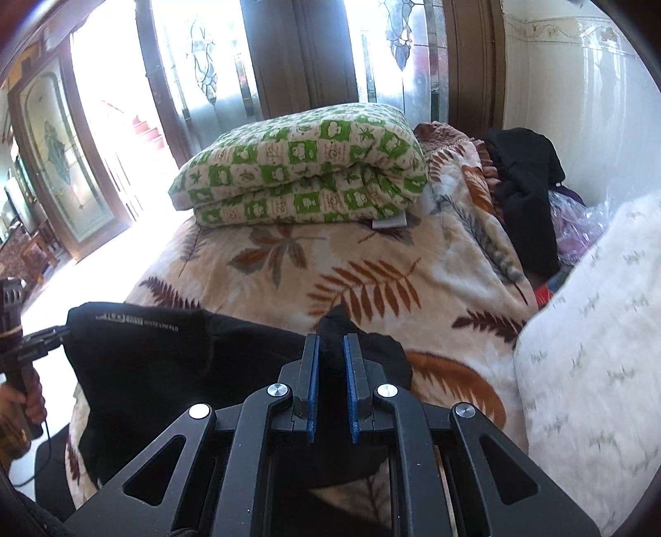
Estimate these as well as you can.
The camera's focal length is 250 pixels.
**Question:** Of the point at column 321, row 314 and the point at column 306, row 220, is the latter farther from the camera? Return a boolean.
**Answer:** true

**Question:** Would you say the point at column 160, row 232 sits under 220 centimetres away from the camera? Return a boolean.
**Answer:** true

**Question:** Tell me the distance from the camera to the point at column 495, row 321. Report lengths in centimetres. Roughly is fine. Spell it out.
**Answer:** twenty-seven centimetres

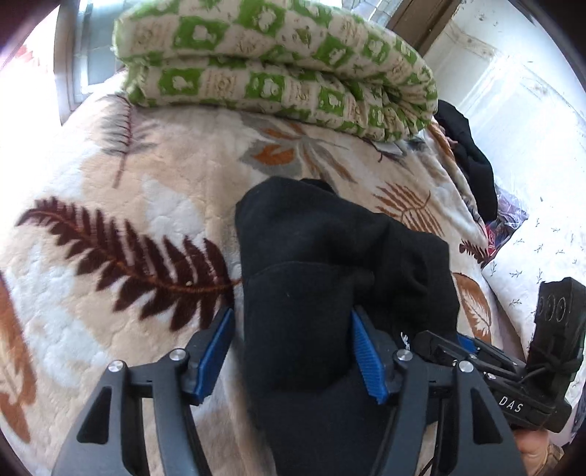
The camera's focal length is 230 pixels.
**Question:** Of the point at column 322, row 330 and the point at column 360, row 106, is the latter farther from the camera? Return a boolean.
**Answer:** true

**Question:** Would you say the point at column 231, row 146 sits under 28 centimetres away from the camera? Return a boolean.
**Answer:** true

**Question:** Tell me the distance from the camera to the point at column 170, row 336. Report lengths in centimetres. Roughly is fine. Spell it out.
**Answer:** eleven centimetres

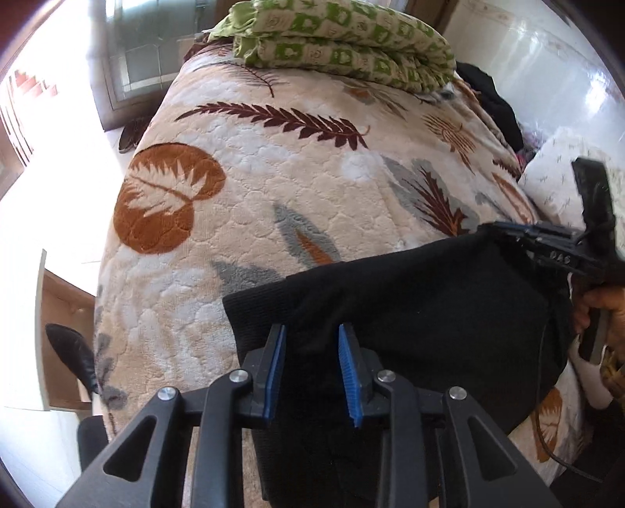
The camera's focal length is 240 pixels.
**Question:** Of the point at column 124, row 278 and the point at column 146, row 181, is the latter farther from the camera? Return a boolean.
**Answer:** true

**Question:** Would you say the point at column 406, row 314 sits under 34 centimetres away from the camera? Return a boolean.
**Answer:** true

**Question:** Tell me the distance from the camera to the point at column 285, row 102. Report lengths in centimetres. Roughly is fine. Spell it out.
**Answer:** twenty-four centimetres

